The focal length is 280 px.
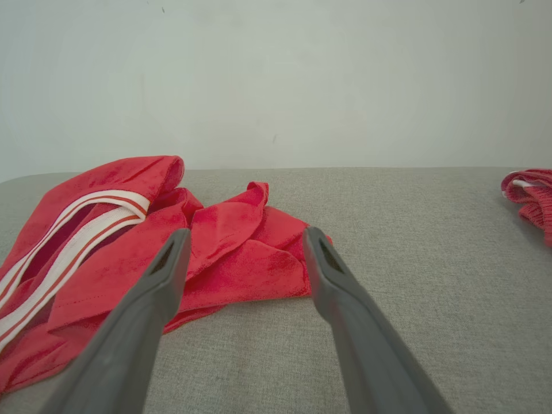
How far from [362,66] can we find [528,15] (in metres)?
0.25

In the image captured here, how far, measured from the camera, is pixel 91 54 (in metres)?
0.58

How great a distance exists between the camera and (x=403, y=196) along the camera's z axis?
338 mm

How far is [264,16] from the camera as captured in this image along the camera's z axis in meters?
0.51

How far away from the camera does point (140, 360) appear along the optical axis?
6.3 cm

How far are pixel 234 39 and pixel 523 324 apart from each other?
571 millimetres

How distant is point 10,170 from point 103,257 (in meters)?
0.86

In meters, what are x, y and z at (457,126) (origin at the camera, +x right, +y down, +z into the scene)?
(0.332, -0.147, 0.546)

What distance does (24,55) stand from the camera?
59.5 centimetres

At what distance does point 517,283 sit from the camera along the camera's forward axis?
0.22 meters

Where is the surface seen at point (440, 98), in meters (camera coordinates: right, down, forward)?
(0.290, -0.192, 0.530)

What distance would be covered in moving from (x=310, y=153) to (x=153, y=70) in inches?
14.33

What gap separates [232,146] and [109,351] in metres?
0.60

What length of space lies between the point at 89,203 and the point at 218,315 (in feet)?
0.48

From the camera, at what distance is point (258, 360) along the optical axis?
0.575ft

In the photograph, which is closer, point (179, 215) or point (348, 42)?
point (179, 215)

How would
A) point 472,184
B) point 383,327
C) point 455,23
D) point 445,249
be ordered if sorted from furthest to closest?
point 455,23, point 472,184, point 445,249, point 383,327

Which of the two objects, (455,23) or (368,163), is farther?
(368,163)

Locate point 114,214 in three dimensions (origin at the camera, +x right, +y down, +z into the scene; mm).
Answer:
(-135, 6, 228)

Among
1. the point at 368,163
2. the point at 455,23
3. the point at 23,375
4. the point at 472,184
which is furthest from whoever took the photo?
the point at 368,163

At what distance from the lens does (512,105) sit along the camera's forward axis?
51.8cm

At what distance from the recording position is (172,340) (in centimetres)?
19.0

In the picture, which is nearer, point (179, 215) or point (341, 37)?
point (179, 215)
